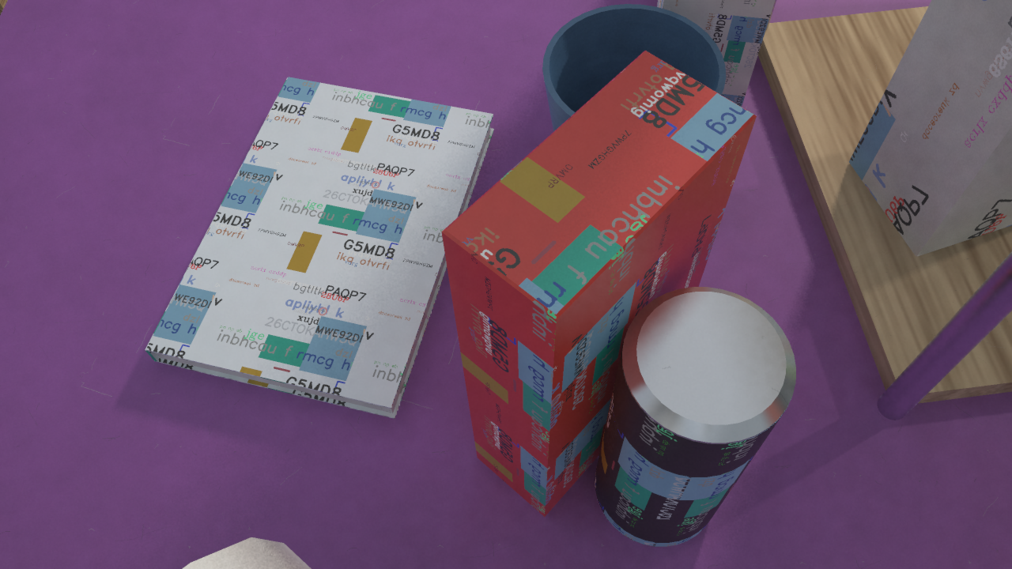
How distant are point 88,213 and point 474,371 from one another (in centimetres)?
27.8

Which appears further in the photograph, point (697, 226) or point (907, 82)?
point (907, 82)

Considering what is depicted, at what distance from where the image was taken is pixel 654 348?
0.259 m

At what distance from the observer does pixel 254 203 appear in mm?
441

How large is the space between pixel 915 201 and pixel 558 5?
0.245 meters

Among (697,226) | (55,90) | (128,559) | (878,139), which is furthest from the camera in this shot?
(55,90)

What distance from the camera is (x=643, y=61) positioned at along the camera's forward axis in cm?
25.4

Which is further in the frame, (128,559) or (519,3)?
(519,3)

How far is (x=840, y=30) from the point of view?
49.6 centimetres

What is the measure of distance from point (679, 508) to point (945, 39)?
0.224m

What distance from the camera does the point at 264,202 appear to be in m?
0.441

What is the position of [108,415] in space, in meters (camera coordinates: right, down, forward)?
(-0.186, 0.061, 0.397)

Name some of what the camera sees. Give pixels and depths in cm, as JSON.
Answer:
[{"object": "book", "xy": [328, 247], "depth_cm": 42.6}, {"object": "can", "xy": [689, 411], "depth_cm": 24.9}]

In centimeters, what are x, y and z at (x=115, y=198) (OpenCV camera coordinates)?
(-21.2, -4.7, 46.1)

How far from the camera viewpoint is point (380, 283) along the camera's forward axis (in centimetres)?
41.4

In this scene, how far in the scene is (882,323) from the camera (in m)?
0.398

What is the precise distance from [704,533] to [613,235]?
193 mm

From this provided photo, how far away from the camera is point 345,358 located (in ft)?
1.293
